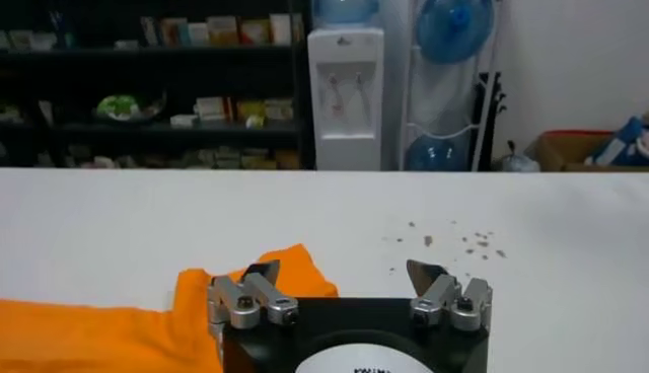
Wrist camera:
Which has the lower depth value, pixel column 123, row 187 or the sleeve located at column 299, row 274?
sleeve located at column 299, row 274

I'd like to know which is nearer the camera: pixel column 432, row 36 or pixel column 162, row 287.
pixel column 162, row 287

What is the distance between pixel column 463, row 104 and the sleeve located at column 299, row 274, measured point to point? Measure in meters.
1.59

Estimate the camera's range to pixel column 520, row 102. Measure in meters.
1.62

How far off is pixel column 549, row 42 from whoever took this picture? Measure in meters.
1.48

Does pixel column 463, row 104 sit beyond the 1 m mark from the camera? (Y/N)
Y

